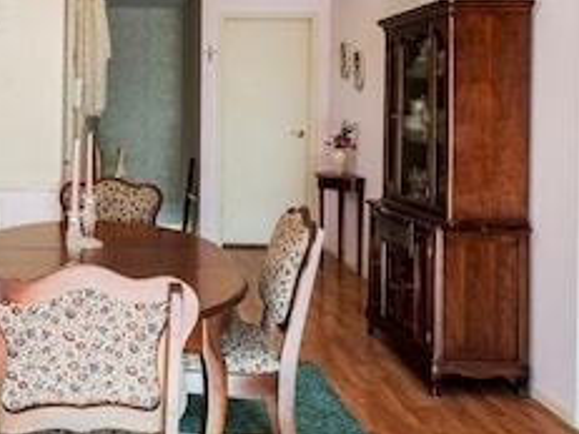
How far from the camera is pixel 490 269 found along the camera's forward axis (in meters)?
4.02

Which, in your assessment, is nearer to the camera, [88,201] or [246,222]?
[88,201]

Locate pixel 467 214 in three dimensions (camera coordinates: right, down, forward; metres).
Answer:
(0.77, -0.03, 4.01)

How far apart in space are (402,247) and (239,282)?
1.92 metres

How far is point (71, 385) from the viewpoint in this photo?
1841 millimetres

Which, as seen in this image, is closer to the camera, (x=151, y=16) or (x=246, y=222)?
(x=246, y=222)

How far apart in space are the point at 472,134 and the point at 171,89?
5818 millimetres

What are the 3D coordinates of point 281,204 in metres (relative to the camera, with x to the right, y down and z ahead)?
(-0.10, -0.13, 7.47)

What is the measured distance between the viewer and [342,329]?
4.98 meters

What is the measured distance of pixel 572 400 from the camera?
3.77 metres

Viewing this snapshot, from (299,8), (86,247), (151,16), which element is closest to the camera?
(86,247)

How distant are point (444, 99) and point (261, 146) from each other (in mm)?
3476

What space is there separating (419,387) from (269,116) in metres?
3.68

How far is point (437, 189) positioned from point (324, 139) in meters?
3.24

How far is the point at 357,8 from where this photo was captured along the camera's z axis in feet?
21.3

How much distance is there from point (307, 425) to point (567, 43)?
1.91 m

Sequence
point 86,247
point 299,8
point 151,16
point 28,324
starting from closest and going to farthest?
1. point 28,324
2. point 86,247
3. point 299,8
4. point 151,16

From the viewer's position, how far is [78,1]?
5268mm

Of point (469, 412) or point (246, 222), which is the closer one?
point (469, 412)

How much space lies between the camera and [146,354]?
1.87m

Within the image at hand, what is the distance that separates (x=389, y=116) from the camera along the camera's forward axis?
15.7 ft

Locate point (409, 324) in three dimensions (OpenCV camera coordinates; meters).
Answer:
(0.54, 0.50, 4.23)

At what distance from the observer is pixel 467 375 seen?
4.01 meters
